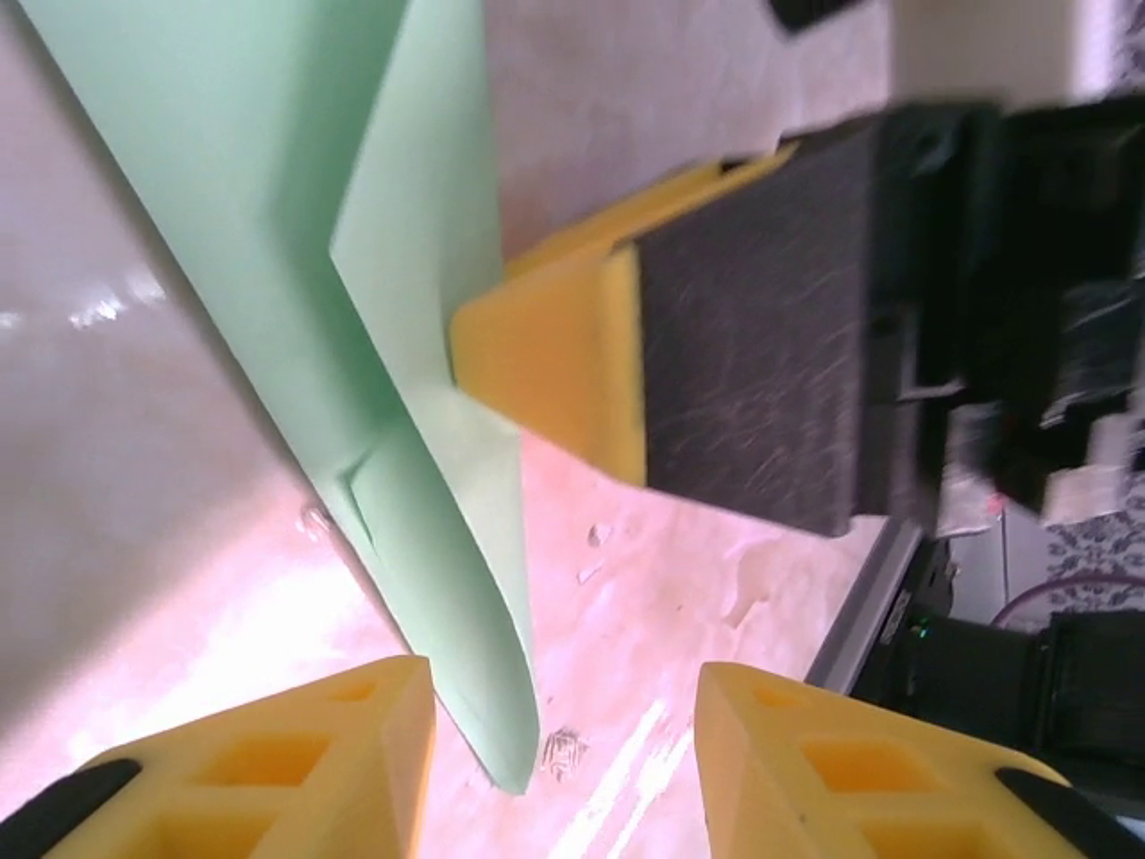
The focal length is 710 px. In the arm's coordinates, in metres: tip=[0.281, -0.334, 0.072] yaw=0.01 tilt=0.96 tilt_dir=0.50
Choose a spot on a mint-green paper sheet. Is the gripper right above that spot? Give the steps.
Mint-green paper sheet: pixel (240, 111)
Where the gripper would land: (323, 609)
Offset right in the picture ≈ -0.014 m
Offset up in the picture ≈ 0.084 m
Picture right, in the arm's axes = (cos(yaw), sin(yaw)) = (cos(0.01), sin(0.01)) = (1.000, 0.010)
Picture up, in the arm's axes = (-sin(yaw), cos(yaw)) = (-0.010, 1.000)
Move = offset right × picture right + offset up × picture up = -0.014 × (1.000, 0.010) + 0.084 × (-0.010, 1.000) = (-0.015, 0.084) m
Target = tip + move = (0.281, -0.334) + (-0.015, 0.084) = (0.266, -0.250) m
Distance to move = √((-0.015)² + 0.084²) = 0.085 m
Lined up (within 0.02 m)? 0.085 ≥ 0.02, so no
